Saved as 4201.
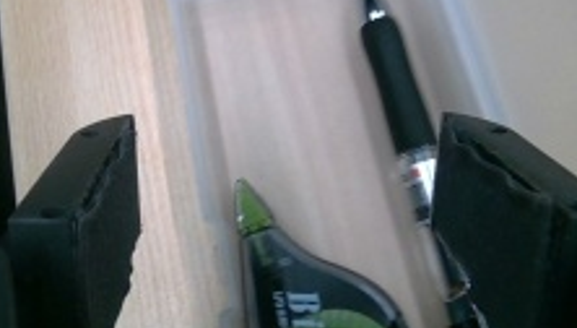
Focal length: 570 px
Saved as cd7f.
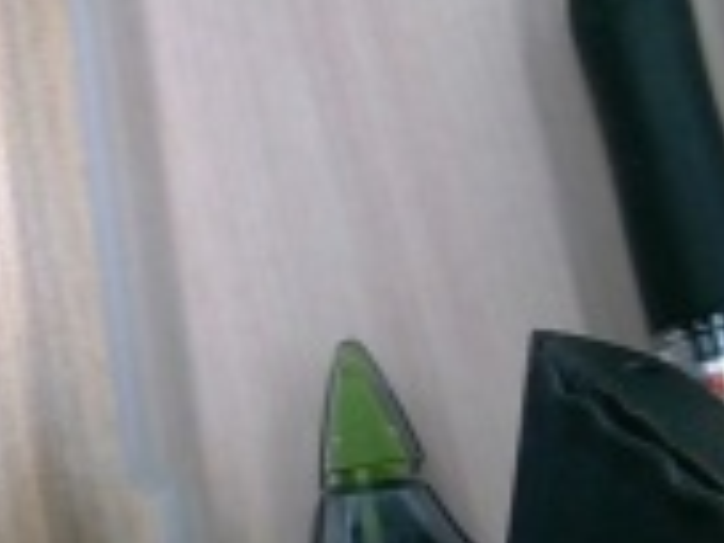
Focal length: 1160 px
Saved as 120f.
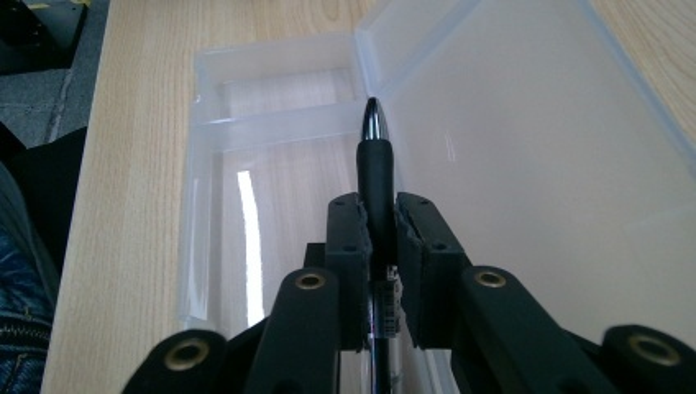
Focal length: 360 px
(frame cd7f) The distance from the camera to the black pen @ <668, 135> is 0.122 m.
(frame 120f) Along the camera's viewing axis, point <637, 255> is 0.127 m out.
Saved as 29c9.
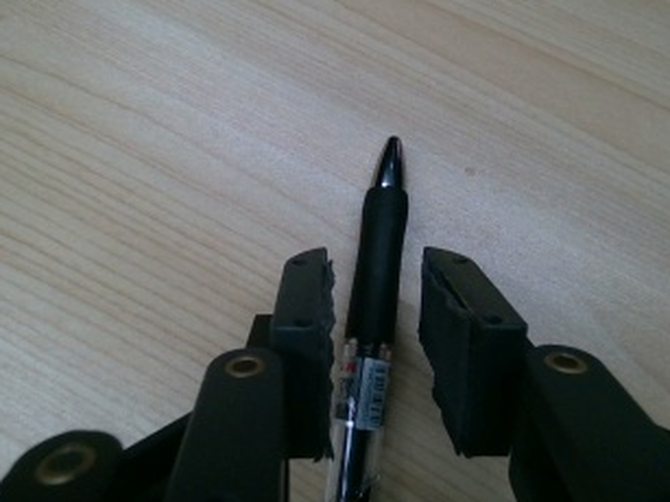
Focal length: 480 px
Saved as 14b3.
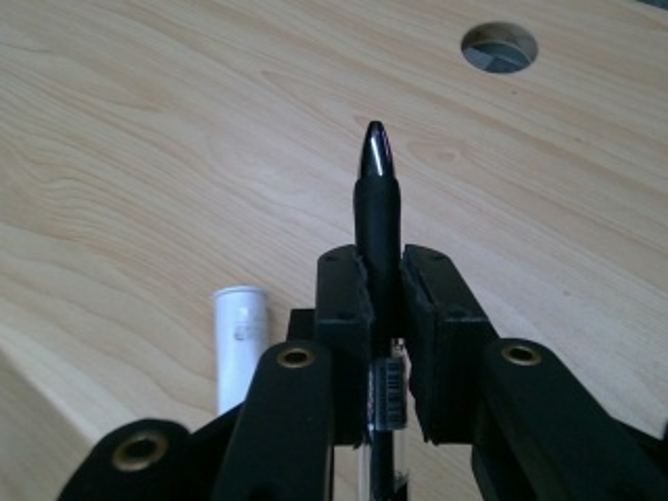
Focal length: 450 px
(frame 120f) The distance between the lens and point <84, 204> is 0.144 m.
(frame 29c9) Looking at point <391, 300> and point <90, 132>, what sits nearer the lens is point <391, 300>.
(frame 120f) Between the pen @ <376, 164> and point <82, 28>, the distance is 1.424 m.
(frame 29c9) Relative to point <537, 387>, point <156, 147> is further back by 0.066 m.
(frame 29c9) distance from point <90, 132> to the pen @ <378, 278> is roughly 0.094 m
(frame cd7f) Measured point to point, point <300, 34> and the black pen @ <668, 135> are 0.039 m apart.
